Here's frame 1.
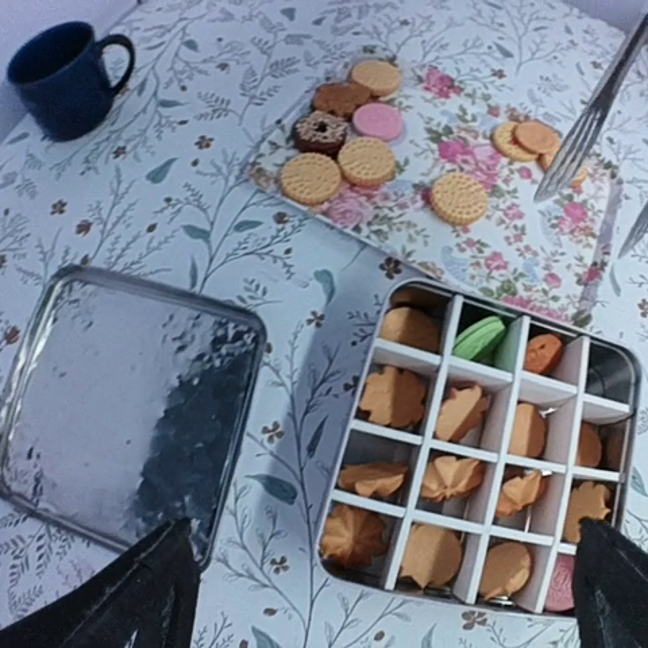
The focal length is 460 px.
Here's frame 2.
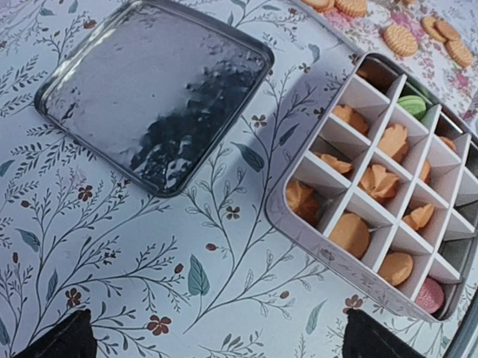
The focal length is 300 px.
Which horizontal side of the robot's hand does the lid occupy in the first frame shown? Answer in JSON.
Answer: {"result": "left"}
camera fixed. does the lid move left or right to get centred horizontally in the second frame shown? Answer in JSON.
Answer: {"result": "right"}
